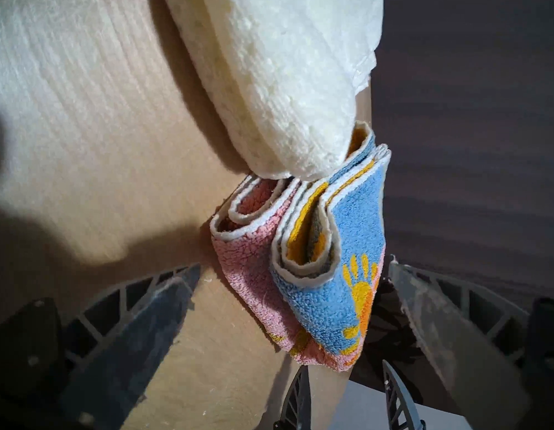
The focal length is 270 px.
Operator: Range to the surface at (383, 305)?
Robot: roughly 127.0 cm
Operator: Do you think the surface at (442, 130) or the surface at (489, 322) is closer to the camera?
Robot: the surface at (489, 322)
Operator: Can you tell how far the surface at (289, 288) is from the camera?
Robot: roughly 13.3 cm
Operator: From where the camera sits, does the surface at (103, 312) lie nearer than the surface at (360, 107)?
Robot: yep
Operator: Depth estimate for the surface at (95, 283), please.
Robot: roughly 10.4 cm
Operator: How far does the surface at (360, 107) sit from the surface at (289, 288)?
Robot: roughly 29.3 cm
